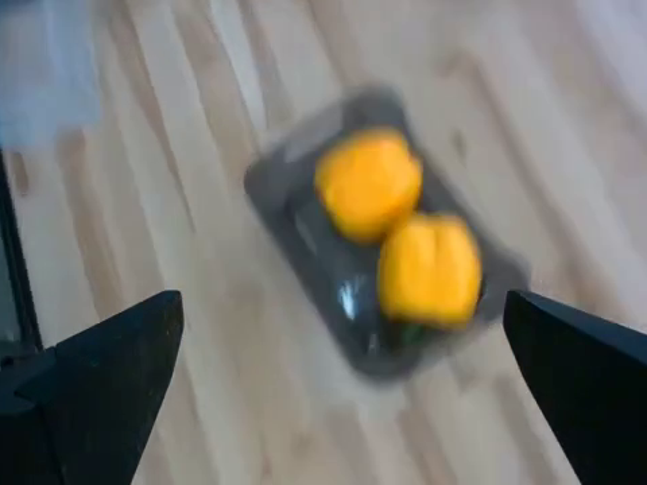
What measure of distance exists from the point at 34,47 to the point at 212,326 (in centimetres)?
39.0

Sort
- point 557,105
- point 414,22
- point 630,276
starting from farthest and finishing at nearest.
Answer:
point 414,22
point 557,105
point 630,276

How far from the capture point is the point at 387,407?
14.68 inches

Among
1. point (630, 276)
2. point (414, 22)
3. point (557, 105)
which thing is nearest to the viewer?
point (630, 276)

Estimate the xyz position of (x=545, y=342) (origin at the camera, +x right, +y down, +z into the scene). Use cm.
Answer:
(4.7, 2.1, 9.3)

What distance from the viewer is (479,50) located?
41.6 cm

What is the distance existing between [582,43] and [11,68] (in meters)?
0.605

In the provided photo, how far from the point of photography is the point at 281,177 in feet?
1.216

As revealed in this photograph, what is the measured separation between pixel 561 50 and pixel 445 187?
0.550ft

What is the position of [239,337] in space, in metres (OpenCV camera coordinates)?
(-0.078, 0.087, 0.401)

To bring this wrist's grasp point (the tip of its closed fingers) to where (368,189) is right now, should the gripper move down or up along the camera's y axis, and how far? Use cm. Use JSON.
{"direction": "up", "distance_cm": 5.8}

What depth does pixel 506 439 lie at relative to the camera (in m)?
0.357

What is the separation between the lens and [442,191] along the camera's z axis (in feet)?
1.304

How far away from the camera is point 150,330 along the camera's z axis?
8.8 centimetres

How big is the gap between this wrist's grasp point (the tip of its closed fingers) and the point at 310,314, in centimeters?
29.0

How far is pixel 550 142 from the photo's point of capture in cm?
39.1

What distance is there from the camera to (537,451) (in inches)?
13.85

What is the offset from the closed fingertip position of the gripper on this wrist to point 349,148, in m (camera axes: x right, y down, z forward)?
(0.012, -0.092, 0.236)

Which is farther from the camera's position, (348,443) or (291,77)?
(291,77)

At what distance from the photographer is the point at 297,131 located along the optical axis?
1.399 feet

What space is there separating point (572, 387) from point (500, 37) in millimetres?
415

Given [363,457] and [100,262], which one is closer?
[363,457]

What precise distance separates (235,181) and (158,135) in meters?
0.101

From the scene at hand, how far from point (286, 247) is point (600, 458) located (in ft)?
1.115

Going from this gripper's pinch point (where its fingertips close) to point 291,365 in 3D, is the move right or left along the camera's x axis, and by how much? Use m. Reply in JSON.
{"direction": "left", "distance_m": 0.037}

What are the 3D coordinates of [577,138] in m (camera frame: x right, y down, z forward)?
(0.223, -0.092, 0.388)

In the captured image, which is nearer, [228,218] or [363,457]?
[363,457]
